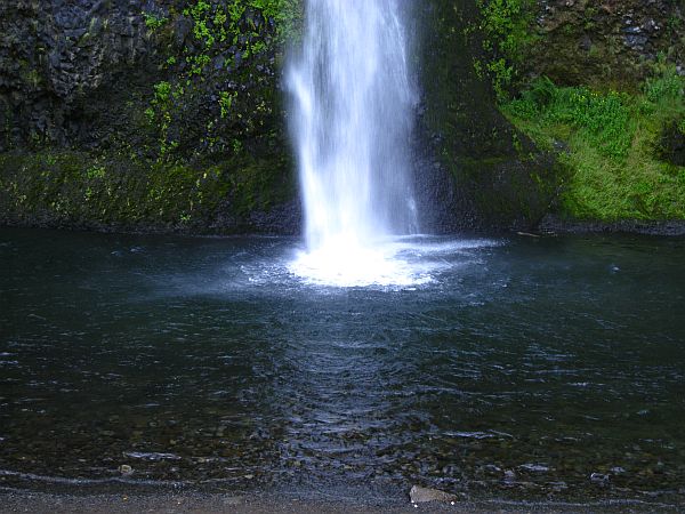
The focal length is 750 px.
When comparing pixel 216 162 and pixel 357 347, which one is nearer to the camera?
pixel 357 347

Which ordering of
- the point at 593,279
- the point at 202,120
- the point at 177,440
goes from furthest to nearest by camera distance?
the point at 202,120, the point at 593,279, the point at 177,440

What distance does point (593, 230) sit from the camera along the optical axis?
13078 mm

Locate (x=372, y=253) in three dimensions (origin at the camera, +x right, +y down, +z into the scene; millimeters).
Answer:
(457, -60, 11352)

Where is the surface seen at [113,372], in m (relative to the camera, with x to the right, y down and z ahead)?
(-1.99, 1.01, 6.53)

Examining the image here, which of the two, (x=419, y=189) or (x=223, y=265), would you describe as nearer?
(x=223, y=265)

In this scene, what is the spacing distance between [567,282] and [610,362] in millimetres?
2916

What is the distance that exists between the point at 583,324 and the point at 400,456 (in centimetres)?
373

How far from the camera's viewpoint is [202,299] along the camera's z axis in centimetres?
876

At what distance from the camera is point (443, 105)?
44.0 ft

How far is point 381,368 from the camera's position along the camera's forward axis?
6738 millimetres

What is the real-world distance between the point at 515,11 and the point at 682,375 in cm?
1015

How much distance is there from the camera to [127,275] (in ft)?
32.4

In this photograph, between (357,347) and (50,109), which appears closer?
(357,347)

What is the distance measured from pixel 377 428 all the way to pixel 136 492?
1.80 metres

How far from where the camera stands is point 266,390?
6191 millimetres

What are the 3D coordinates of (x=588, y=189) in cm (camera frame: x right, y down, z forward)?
(436, -120, 1332)

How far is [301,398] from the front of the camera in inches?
238

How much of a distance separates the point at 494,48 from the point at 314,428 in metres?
11.1

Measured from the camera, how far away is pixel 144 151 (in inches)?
511

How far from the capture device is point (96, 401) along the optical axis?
5.89m

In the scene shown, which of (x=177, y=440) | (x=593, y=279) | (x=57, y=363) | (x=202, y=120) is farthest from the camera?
(x=202, y=120)

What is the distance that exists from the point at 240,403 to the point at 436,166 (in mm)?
8075
